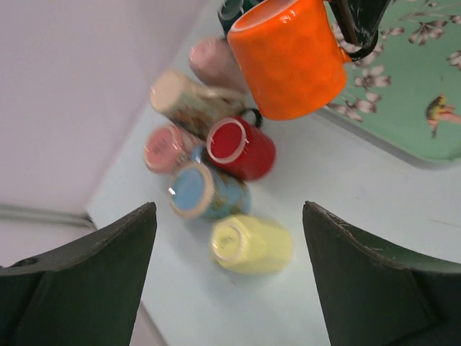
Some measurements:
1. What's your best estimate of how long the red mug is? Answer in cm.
11.5 centimeters
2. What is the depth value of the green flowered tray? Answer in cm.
38.2 centimeters
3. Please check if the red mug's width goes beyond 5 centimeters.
yes
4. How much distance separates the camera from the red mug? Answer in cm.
40.9 centimeters
